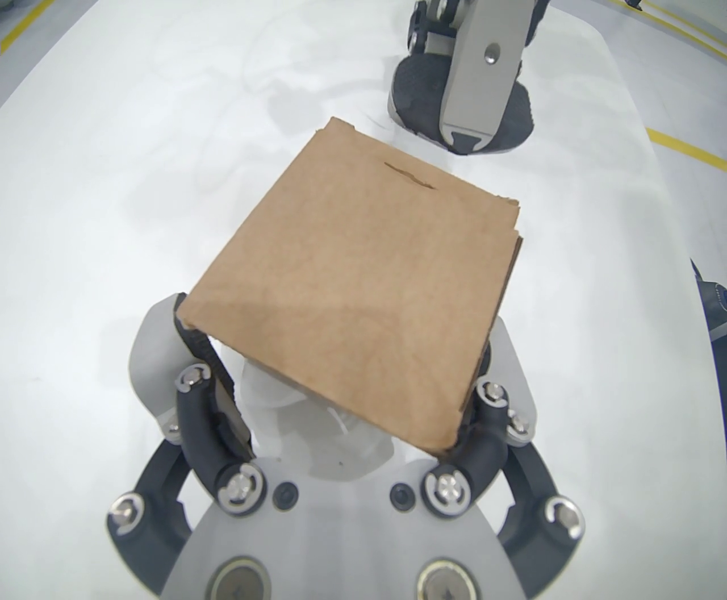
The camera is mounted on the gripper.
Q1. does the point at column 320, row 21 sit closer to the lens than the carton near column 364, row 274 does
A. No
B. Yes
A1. A.

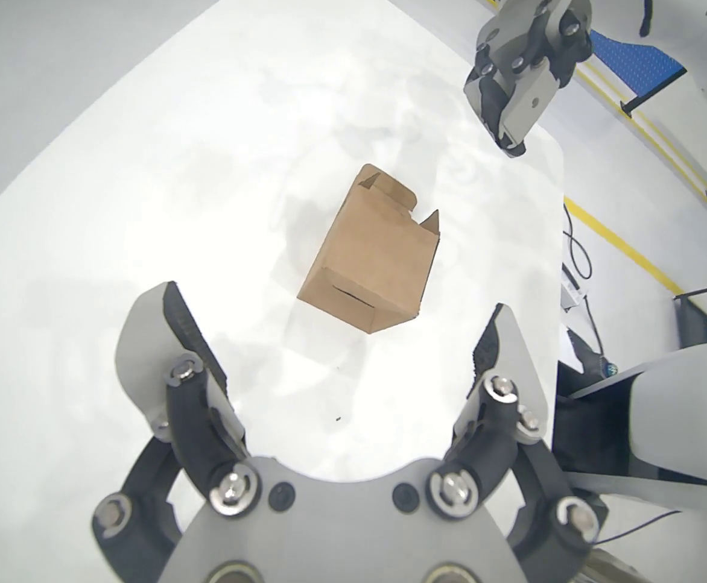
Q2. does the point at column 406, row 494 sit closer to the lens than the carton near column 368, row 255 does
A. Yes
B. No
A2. A.

